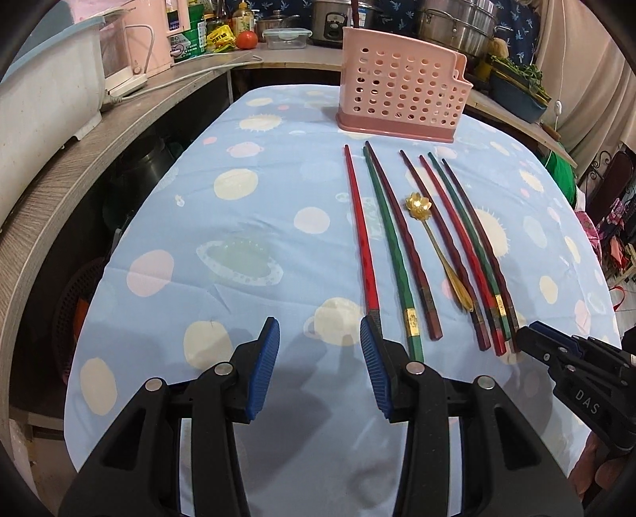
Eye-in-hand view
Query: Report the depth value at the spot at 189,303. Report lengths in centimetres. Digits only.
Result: 15.8
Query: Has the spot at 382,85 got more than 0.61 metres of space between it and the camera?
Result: no
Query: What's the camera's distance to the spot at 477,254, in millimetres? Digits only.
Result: 193
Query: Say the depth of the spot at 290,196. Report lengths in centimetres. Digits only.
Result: 22.0
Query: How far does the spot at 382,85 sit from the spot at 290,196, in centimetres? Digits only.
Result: 19.4
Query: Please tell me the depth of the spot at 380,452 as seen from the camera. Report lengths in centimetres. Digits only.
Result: 11.0
